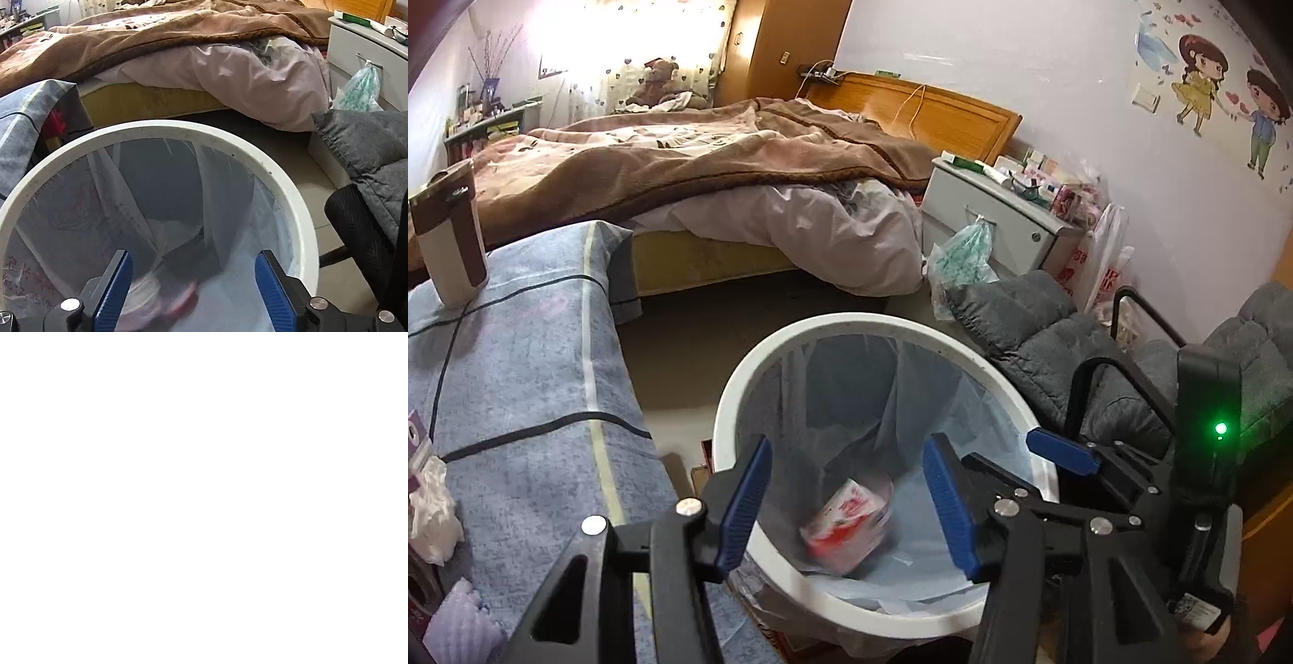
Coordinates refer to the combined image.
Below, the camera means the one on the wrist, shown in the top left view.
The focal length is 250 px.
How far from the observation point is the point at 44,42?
1.205m

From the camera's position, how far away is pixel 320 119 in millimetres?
352

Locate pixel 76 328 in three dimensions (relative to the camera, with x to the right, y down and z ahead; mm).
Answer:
(-41, 51, 59)

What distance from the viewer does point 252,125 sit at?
102.7cm

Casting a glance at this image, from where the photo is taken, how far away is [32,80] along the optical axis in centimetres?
58.7

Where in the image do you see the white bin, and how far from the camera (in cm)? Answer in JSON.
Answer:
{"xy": [6, 229], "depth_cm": 14.3}

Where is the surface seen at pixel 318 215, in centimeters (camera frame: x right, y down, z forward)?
(38.5, 15.6, 75.1)

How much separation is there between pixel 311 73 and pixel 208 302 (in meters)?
0.720

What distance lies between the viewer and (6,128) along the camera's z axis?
263mm

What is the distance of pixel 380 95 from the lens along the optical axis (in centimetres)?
52.8

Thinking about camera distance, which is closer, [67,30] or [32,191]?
[32,191]

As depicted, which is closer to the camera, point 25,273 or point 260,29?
point 25,273

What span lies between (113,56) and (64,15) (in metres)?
2.370

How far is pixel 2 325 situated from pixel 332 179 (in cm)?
97.8

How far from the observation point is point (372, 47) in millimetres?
502

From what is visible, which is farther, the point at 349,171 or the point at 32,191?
the point at 349,171

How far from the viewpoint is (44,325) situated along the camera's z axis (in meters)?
0.053

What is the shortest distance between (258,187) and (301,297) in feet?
0.403
